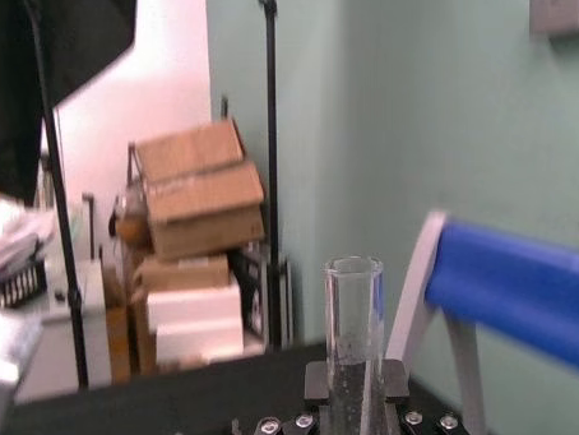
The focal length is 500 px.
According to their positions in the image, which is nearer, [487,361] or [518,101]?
[518,101]

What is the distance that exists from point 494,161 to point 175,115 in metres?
2.054

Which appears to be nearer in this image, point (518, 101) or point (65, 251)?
point (518, 101)

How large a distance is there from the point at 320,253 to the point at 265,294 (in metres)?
0.264

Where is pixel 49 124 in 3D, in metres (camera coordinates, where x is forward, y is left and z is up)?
(1.077, 0.501, 0.196)

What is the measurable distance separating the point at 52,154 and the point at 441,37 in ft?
2.748

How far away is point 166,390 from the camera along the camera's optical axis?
686 mm

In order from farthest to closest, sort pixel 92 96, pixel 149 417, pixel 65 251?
pixel 92 96 > pixel 65 251 > pixel 149 417

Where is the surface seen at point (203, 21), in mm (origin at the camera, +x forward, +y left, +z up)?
(2595, 443, 1019)

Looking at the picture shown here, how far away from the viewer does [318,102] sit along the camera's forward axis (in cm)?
150.4

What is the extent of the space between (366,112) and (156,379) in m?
0.829

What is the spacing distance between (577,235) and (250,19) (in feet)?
5.380

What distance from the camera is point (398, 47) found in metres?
1.111

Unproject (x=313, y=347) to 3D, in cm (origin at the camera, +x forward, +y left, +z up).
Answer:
(80.8, -3.9, -20.7)

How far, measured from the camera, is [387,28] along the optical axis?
1.146 meters

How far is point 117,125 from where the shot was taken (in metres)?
2.560

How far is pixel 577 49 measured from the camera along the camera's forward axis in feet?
2.319

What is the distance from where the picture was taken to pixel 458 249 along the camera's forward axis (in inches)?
15.56

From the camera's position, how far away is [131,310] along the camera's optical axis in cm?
181.3

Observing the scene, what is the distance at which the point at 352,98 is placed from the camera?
51.89 inches

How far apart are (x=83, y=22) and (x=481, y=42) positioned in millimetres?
834

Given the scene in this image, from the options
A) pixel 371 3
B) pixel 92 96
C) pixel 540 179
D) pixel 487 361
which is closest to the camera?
pixel 540 179

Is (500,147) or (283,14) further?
(283,14)
